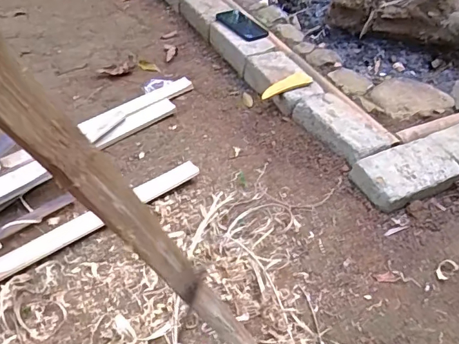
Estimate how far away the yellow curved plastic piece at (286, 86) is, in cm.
102.3
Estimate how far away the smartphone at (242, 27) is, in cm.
126.2
